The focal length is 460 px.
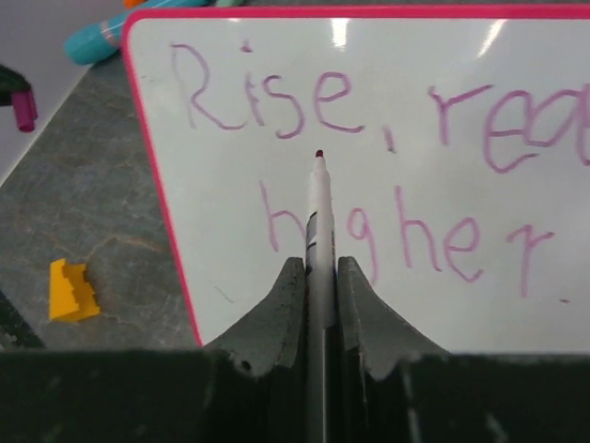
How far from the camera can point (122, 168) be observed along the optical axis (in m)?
0.58

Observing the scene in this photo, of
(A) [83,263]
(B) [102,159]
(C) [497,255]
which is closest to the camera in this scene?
(C) [497,255]

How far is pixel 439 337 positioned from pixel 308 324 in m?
0.23

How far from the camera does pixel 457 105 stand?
0.22 m

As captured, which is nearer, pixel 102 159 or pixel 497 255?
pixel 497 255

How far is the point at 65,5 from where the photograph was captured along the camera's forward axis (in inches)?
25.97

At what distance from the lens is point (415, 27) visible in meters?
0.21

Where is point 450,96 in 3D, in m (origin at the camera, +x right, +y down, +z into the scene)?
(0.075, -0.060, 0.216)

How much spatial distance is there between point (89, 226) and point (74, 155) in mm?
111

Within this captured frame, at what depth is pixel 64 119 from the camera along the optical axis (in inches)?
25.56

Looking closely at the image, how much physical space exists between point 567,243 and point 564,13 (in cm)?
10.9

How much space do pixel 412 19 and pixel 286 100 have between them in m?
0.08

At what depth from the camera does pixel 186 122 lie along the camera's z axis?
0.31 m

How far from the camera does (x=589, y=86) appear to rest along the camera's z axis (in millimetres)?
185

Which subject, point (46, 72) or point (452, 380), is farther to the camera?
point (46, 72)

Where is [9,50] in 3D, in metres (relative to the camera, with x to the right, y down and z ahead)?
(-0.382, -0.229, 0.641)

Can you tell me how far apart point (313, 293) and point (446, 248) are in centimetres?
16.5

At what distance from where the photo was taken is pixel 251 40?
256 mm

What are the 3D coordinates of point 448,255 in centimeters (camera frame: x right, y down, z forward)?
(8.8, 1.9, 25.9)

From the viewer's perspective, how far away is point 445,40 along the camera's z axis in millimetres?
206

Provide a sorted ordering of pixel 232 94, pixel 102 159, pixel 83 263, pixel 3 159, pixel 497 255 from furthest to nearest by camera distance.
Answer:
pixel 3 159 > pixel 102 159 > pixel 83 263 > pixel 232 94 > pixel 497 255

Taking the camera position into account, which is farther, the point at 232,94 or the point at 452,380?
the point at 232,94

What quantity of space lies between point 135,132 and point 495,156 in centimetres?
48.2
